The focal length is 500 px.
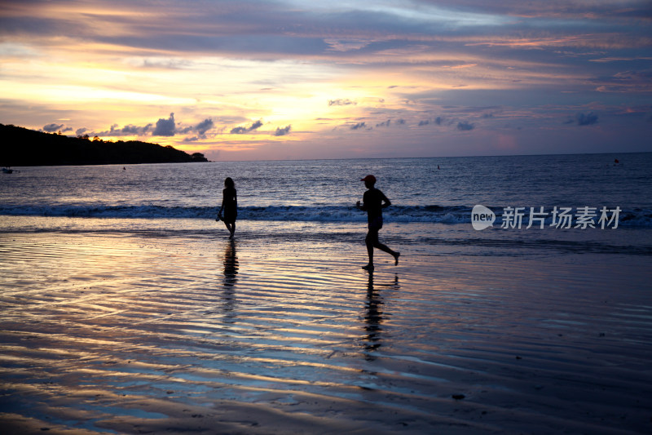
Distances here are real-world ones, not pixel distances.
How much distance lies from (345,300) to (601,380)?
370 cm

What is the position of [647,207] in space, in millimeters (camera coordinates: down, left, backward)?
(-552, -18145, -28062)

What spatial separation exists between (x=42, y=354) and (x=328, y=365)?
9.06 ft

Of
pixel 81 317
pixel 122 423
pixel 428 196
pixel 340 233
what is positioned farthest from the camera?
pixel 428 196

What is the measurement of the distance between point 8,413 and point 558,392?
4034 millimetres

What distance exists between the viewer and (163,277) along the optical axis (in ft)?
30.0

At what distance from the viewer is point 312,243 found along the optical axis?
1466cm

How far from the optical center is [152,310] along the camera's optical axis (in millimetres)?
6602

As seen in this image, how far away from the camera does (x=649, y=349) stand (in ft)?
16.2

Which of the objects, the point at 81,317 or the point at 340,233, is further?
the point at 340,233

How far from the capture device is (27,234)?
17.1 meters

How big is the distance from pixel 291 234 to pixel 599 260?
9.54 m

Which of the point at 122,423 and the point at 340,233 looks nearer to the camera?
the point at 122,423

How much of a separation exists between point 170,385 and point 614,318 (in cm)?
532

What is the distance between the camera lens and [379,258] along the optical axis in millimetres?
11844

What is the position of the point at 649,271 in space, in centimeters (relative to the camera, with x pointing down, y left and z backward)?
(107, -642, -985)

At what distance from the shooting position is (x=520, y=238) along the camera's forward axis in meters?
15.6

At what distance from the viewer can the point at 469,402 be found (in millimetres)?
3613

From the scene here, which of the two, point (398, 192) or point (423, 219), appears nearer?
point (423, 219)

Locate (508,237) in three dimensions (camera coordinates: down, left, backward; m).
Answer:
(0.65, -5.77, -15.75)

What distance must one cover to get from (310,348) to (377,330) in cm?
102

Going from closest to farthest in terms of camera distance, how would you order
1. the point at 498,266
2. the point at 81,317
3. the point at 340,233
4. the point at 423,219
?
1. the point at 81,317
2. the point at 498,266
3. the point at 340,233
4. the point at 423,219

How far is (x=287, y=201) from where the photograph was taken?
120ft
